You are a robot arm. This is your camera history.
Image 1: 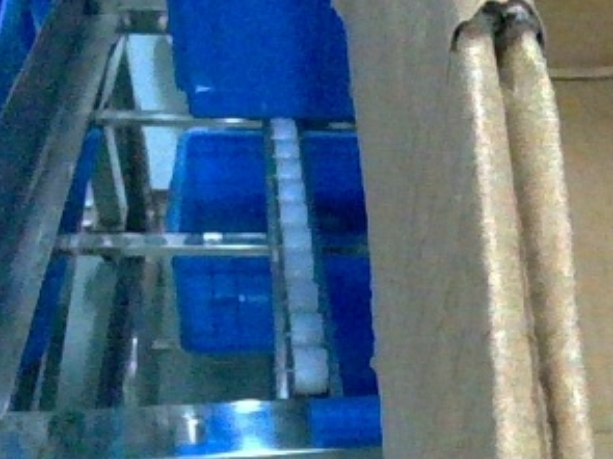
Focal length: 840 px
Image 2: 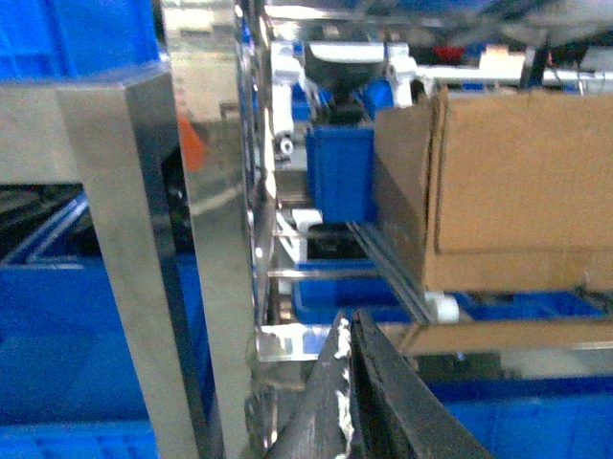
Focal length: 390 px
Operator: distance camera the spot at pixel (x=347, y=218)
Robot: About 0.725 m.
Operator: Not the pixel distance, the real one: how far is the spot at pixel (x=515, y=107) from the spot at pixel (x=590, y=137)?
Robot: About 0.078 m.
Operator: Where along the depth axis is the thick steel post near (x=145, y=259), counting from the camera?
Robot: About 0.254 m.
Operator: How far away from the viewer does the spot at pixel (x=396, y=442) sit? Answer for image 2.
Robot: About 0.066 m.
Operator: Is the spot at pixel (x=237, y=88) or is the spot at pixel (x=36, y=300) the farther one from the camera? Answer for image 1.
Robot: The spot at pixel (x=237, y=88).
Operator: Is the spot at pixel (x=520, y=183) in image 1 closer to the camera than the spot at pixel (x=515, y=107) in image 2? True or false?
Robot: True.
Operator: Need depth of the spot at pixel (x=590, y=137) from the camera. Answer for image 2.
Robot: About 0.348 m.
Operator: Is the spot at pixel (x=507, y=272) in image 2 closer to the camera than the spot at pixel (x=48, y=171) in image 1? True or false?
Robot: True.
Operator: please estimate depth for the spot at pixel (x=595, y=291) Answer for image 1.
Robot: About 0.282 m.
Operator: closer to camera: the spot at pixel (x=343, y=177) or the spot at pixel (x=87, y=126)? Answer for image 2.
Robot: The spot at pixel (x=87, y=126).
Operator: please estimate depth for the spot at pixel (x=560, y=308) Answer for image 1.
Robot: About 0.074 m.
